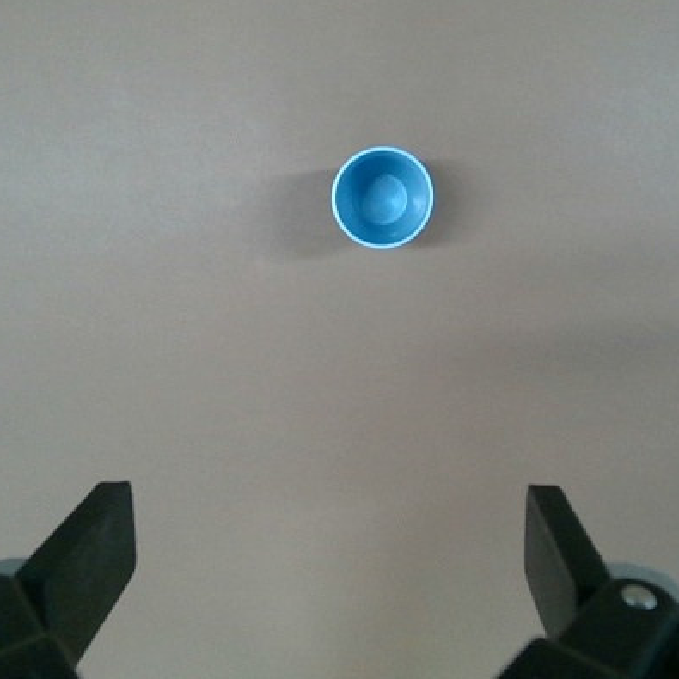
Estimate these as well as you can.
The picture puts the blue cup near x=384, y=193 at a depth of 60.8 centimetres.
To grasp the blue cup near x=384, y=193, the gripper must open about 8.5 centimetres.
